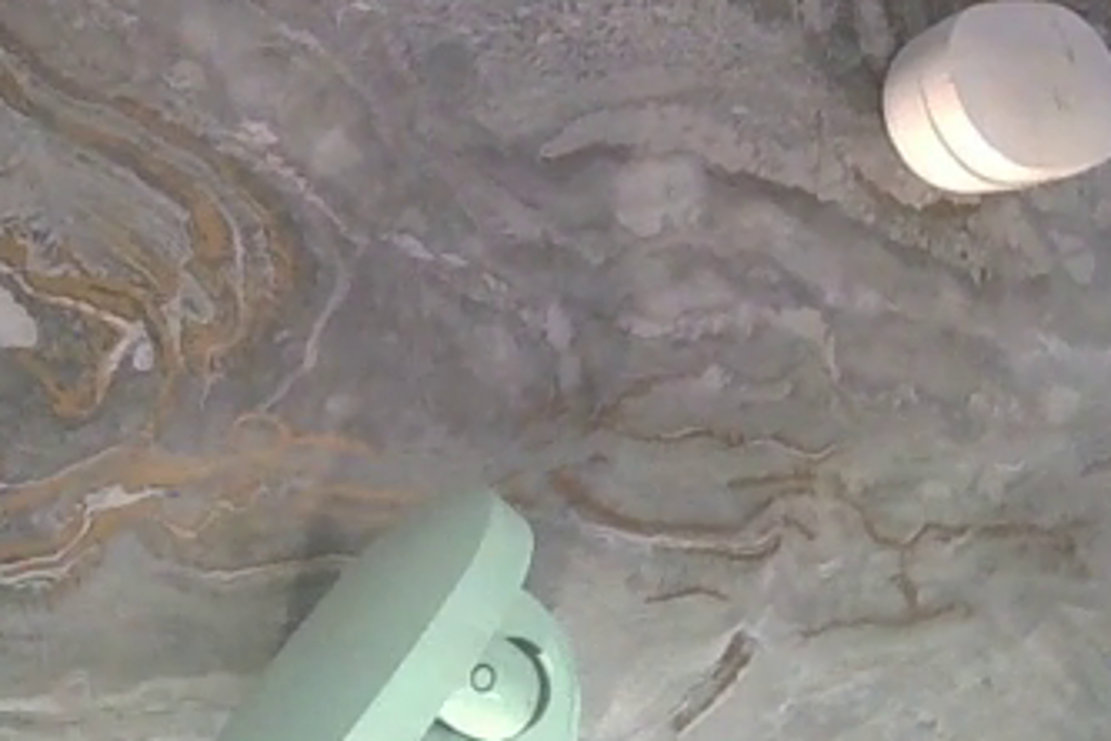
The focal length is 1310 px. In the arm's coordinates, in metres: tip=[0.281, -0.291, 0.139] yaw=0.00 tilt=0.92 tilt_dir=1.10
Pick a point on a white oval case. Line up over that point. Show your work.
White oval case: pixel (1002, 95)
Where the gripper would land: (117, 655)
Gap right in the image ≈ 0.170 m
Gap up in the image ≈ 0.113 m
Image right, in the arm's axes = (cos(yaw), sin(yaw)) = (cos(0.00), sin(0.00)) = (1.000, 0.000)
Image up, in the arm's axes = (-sin(yaw), cos(yaw)) = (0.000, 1.000)
Move = gap right × image right + gap up × image up = 0.170 × (1.000, 0.000) + 0.113 × (0.000, 1.000) = (0.170, 0.113) m
Goal = tip + move = (0.281, -0.291) + (0.170, 0.113) = (0.451, -0.178) m
Distance to move = √(0.170² + 0.113²) = 0.204 m
Lined up to begin with (within 0.02 m)? 0.204 ≥ 0.02, so no
